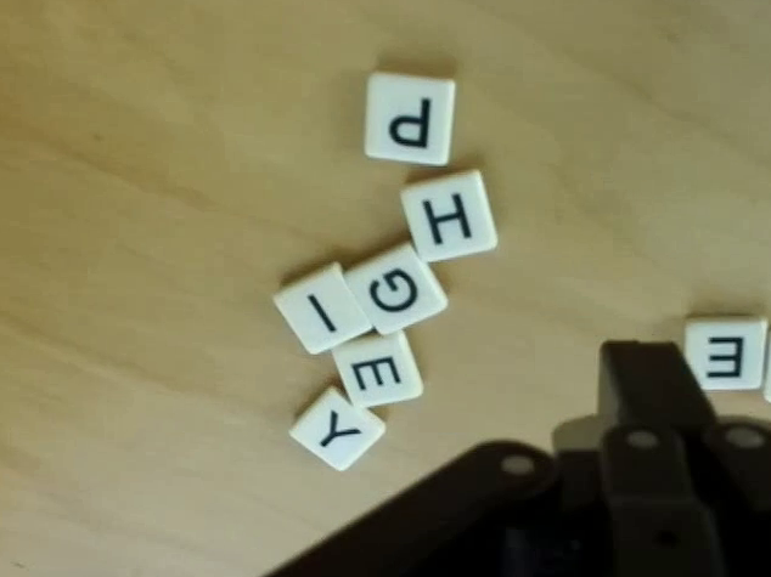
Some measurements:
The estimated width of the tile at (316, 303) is two centimetres.
